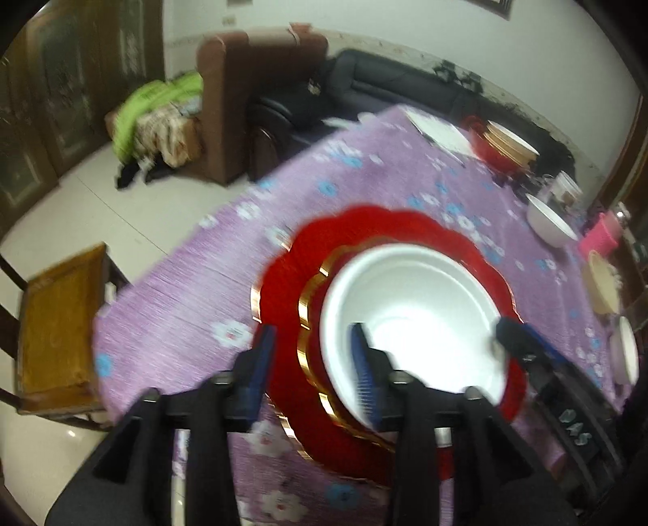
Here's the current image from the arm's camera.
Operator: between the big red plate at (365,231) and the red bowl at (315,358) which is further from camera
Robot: The big red plate.
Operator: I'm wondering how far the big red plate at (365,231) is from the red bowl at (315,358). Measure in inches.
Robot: 3.7 in.
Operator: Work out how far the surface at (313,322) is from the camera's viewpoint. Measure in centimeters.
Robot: 13.0 cm.
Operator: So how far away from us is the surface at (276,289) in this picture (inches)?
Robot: 5.2 in.
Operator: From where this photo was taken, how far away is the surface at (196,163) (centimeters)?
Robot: 131.6 cm.
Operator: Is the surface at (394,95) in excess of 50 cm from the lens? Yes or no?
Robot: Yes.
